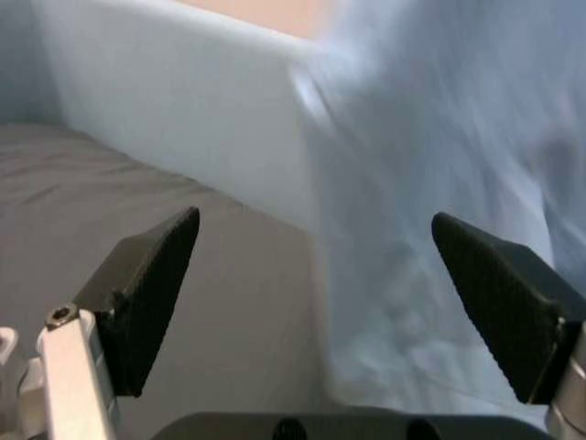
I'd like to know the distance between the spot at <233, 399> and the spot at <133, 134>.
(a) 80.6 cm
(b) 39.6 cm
a

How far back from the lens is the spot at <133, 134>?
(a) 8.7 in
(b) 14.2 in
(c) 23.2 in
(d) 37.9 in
d

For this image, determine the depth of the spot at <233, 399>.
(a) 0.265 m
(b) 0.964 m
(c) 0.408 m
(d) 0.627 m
c

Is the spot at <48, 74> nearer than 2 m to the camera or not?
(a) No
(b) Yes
b

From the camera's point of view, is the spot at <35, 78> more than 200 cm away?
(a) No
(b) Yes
a

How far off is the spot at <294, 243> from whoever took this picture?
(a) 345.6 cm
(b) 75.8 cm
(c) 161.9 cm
b

